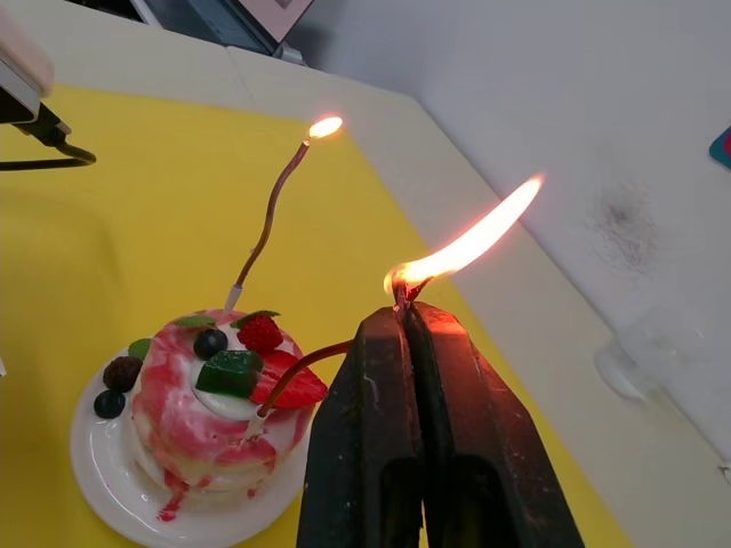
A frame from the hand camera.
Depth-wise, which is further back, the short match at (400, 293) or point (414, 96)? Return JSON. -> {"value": "point (414, 96)"}
